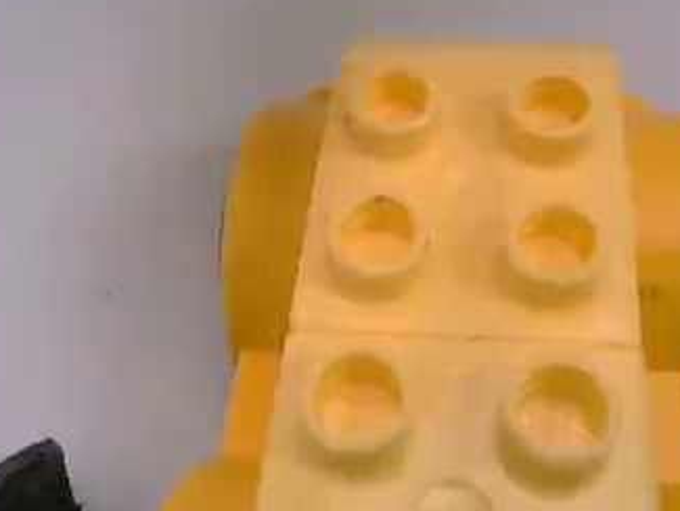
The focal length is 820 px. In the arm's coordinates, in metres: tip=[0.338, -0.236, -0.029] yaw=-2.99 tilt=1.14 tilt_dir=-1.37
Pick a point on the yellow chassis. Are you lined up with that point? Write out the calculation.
Yellow chassis: pixel (461, 398)
Where the gripper would land, going straight down: (430, 482)
Error right in the picture ≈ 0.005 m
Error up in the picture ≈ -0.004 m
Picture right, in the arm's axes = (cos(yaw), sin(yaw)) = (cos(-2.99), sin(-2.99)) = (-0.989, -0.151)
Picture up, in the arm's axes = (-sin(yaw), cos(yaw)) = (0.151, -0.989)
Move = error right × picture right + error up × picture up = 0.005 × (-0.989, -0.151) + (-0.004) × (0.151, -0.989) = (-0.006, 0.003) m
New position = tip + move = (0.338, -0.236) + (-0.006, 0.003) = (0.332, -0.233) m
Distance to move = √((-0.006)² + 0.003²) = 0.007 m
Lined up (within 0.02 m)? 0.007 < 0.02, so yes
